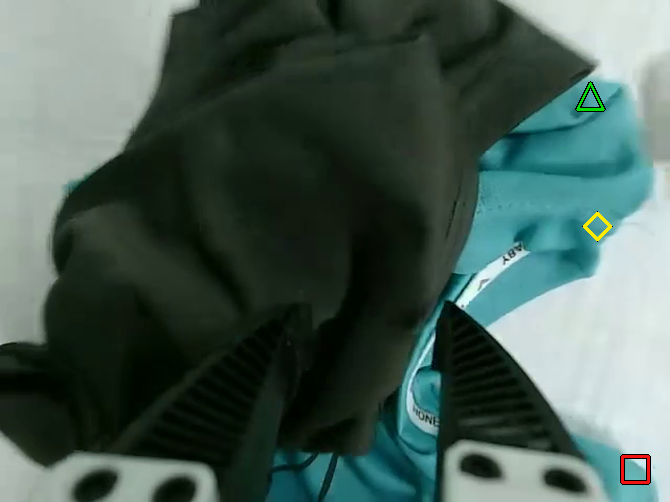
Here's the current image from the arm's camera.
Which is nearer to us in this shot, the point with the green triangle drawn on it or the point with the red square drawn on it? The point with the green triangle drawn on it
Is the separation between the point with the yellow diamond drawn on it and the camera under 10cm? No
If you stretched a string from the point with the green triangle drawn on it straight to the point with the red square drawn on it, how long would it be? 12.7cm
